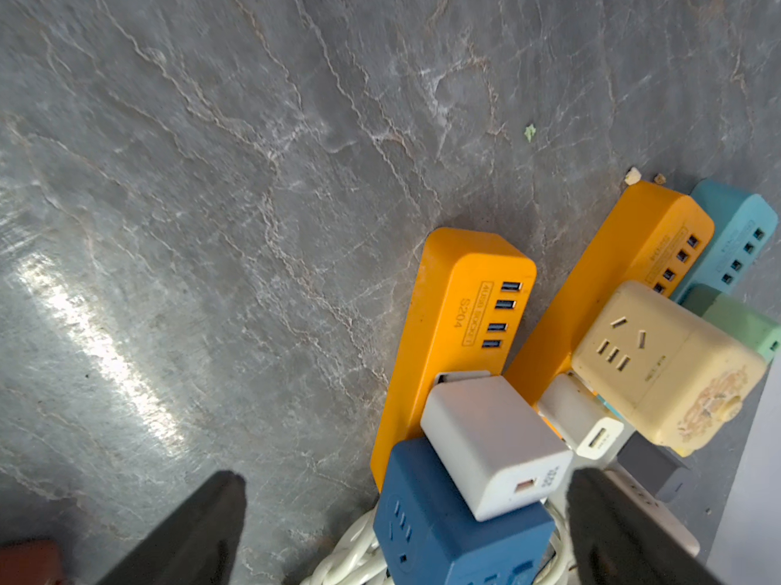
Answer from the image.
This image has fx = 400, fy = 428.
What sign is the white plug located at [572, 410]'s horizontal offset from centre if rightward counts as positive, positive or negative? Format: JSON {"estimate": "positive"}
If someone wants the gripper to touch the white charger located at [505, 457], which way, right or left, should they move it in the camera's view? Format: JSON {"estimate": "right"}
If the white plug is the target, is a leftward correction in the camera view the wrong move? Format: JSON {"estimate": "yes"}
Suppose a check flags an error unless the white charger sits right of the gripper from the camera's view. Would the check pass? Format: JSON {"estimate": "yes"}
